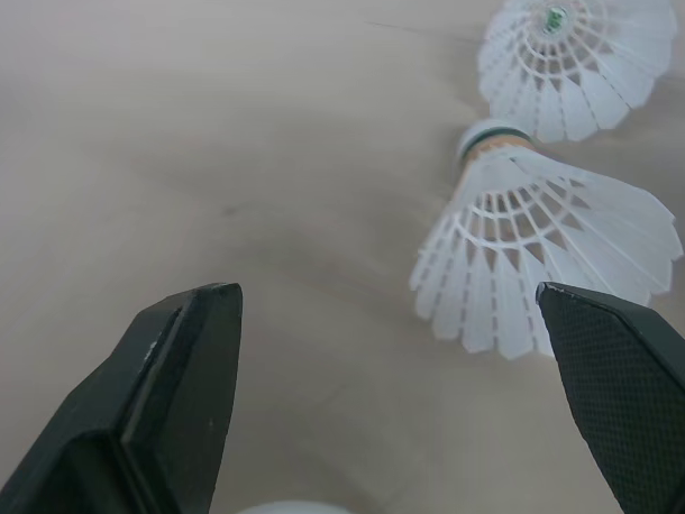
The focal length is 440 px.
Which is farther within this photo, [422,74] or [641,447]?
[422,74]

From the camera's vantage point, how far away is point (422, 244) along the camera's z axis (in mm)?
148

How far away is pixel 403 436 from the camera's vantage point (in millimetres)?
112

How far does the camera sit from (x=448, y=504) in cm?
10.1

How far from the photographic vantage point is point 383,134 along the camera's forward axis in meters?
0.175

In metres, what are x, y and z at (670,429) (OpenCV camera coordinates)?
(0.046, 0.024, 0.061)

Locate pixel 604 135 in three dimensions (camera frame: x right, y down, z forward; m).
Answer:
(0.102, -0.048, 0.169)

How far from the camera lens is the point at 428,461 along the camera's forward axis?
0.352 feet

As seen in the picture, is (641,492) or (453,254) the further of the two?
(453,254)

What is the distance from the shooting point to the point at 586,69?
0.561ft

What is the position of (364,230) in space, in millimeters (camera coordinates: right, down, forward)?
(7, -9, 150)

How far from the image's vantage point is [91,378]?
61 millimetres

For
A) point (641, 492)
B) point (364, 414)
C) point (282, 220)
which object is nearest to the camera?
point (641, 492)

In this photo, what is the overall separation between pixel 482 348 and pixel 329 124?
0.349ft

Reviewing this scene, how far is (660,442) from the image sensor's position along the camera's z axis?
0.062m

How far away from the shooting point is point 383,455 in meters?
0.109

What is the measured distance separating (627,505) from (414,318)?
0.072 meters

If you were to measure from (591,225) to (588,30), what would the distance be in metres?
0.086

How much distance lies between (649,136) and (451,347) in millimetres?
120

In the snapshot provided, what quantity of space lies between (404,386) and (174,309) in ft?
0.227

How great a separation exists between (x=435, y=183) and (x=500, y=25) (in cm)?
7.9

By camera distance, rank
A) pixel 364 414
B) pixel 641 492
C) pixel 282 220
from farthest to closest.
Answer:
1. pixel 282 220
2. pixel 364 414
3. pixel 641 492

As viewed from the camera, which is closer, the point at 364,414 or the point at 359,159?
the point at 364,414
